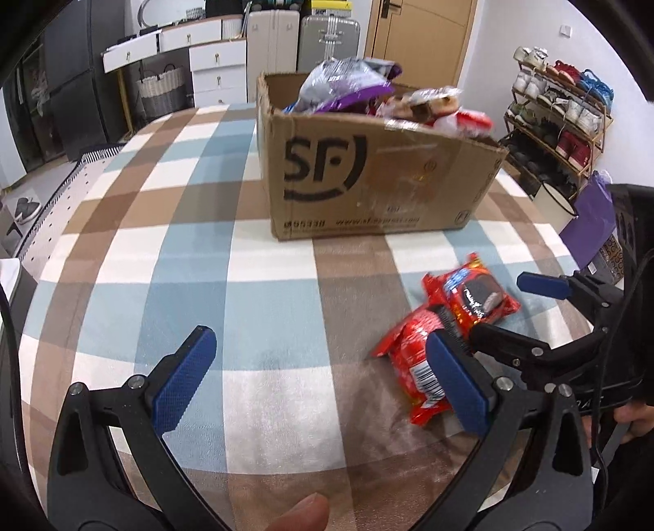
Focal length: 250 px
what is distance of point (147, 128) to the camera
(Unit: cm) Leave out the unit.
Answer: 43.1
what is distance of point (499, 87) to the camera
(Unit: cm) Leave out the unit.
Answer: 157.2
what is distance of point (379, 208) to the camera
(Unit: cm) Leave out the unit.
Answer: 20.1
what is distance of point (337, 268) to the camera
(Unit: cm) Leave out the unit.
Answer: 20.3
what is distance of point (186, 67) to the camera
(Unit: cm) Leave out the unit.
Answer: 142.5
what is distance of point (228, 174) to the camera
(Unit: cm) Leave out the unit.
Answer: 29.5
